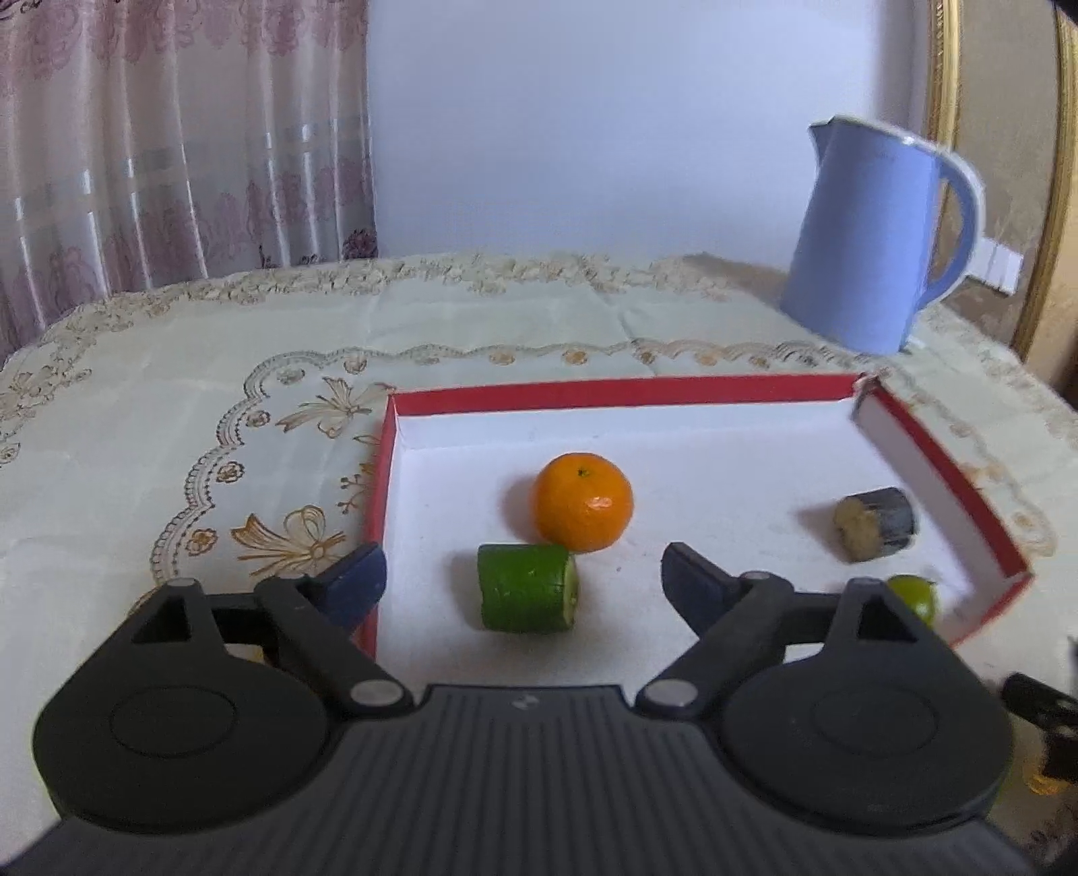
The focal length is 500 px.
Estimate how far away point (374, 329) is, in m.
0.387
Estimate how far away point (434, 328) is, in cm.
39.1
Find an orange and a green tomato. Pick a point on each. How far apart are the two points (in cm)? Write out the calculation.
Orange: at (581, 497), depth ≈ 19.5 cm
Green tomato: at (915, 591), depth ≈ 15.4 cm
Difference across the image ≈ 14.7 cm
Depth difference = 19.5 - 15.4 = 4.1 cm
Straight-line distance = √(difference across the image² + depth difference²) = √(14.7² + 4.1²) = 15.3 cm
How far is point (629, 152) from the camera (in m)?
0.931
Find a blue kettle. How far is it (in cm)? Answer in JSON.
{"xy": [859, 284], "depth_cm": 39.5}
